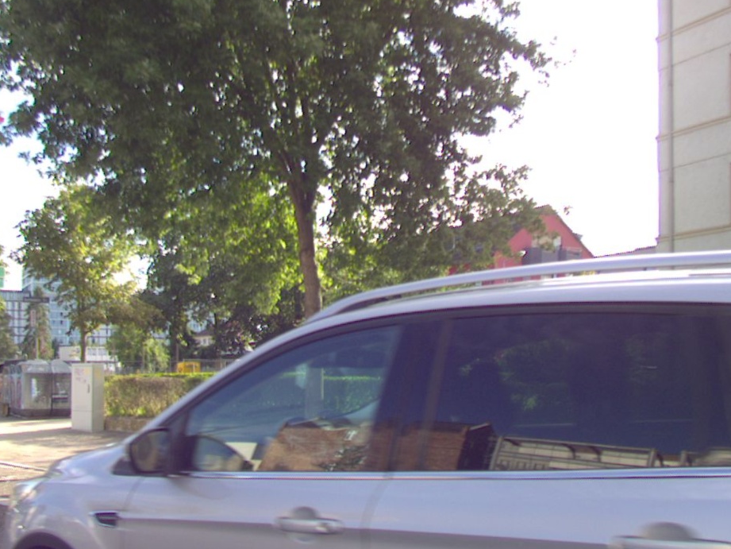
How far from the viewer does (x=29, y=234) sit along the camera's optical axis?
25984 millimetres

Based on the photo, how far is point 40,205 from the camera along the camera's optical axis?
2676 centimetres

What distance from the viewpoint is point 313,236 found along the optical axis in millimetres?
12212

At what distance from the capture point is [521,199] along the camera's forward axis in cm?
1144

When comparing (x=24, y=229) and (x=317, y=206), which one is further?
(x=24, y=229)

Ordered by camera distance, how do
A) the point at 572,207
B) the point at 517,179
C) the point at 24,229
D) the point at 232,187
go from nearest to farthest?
the point at 232,187 → the point at 517,179 → the point at 572,207 → the point at 24,229

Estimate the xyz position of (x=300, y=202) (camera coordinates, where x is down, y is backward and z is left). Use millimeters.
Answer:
(-1239, -14411, 1192)

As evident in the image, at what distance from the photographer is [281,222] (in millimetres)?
14269

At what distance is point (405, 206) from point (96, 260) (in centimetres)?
1898

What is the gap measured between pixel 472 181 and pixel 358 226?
227 cm

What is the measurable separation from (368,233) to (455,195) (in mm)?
1545

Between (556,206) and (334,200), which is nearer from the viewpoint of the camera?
(334,200)

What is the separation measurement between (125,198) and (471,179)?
5.19m

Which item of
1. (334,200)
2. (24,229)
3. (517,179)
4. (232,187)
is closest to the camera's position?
(232,187)

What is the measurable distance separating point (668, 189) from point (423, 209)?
14658 mm

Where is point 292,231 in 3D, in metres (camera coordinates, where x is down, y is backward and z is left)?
(-0.76, -14.59, 1.35)

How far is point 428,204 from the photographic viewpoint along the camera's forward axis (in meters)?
13.1

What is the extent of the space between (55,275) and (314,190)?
16009 millimetres

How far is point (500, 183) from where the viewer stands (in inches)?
450

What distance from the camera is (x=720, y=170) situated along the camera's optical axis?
23651mm

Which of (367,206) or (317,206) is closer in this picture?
(367,206)

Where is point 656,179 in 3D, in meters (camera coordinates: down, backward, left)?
(-2.74, -25.38, -8.80)

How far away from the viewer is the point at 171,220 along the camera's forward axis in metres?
14.2
